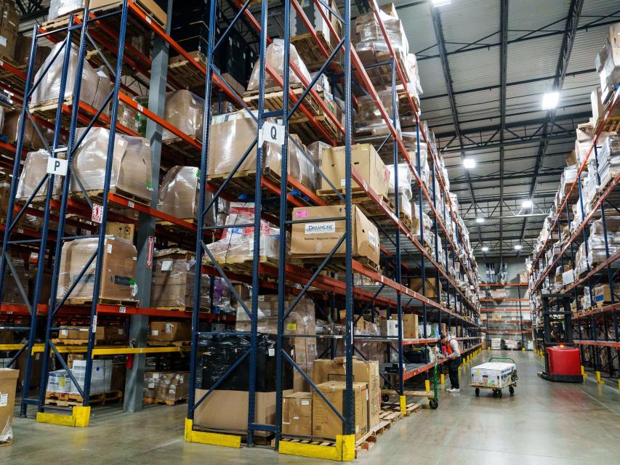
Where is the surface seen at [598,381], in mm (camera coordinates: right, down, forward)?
(7512, 3873, 12289)

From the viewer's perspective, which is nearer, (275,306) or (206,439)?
(206,439)

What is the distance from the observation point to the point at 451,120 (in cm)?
1717

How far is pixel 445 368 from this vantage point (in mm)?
14229

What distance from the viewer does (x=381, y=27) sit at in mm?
8028

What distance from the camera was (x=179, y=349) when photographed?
24.3 feet

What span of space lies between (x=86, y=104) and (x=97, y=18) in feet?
4.42

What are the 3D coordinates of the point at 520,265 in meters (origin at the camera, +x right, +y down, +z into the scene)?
(17.14, 2.70, 38.33)

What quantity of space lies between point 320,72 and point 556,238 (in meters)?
17.4

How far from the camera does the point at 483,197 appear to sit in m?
25.5

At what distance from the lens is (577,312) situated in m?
14.4

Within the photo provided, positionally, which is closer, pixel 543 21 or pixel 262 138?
pixel 262 138

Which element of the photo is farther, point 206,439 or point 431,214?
point 431,214

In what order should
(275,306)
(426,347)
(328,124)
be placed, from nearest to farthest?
(275,306), (328,124), (426,347)

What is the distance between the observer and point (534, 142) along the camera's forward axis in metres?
18.6

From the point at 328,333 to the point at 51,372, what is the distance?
4097mm

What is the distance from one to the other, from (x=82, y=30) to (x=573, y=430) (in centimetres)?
873

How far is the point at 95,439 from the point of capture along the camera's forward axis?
4.86 m

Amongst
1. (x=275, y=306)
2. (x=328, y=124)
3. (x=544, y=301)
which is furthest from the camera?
(x=544, y=301)

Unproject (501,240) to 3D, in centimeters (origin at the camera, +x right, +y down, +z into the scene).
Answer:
(1313, 52, 3223)

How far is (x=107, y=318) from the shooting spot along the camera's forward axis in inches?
412

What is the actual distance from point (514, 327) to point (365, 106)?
102 ft

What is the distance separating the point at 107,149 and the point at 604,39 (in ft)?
42.5
